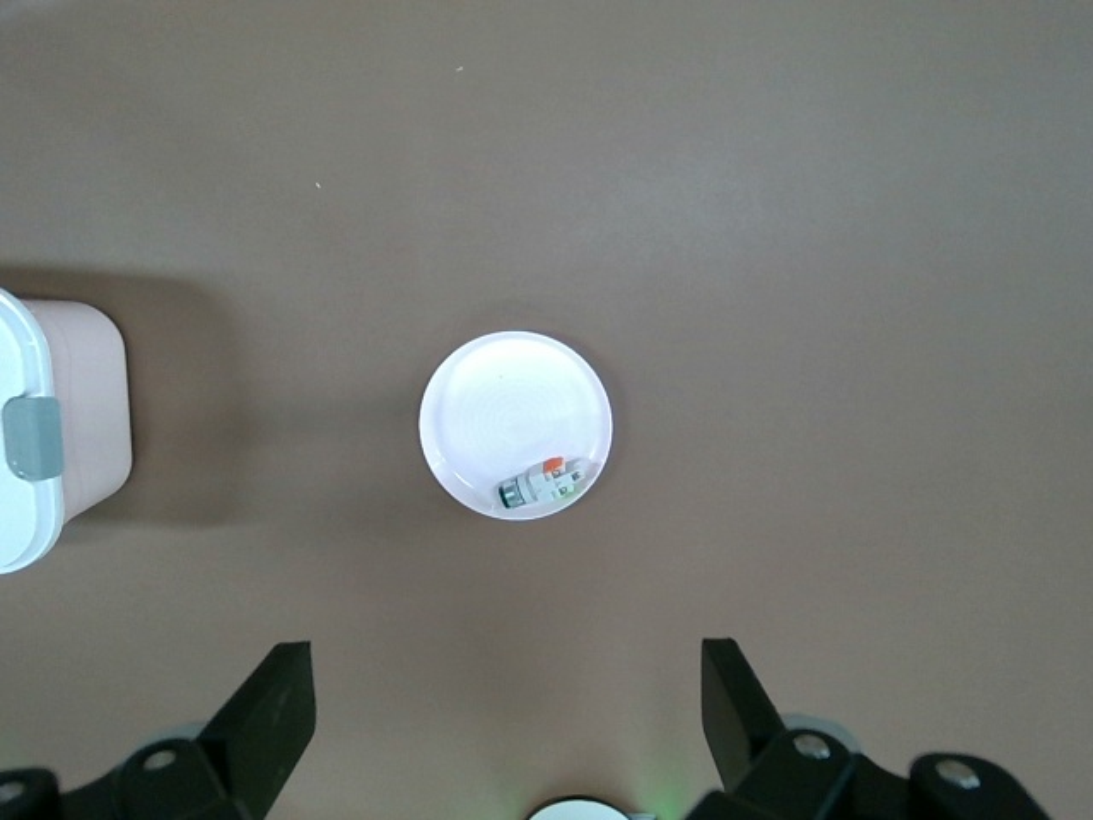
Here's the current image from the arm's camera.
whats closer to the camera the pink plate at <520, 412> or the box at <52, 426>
the box
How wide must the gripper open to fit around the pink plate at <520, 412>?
185 mm
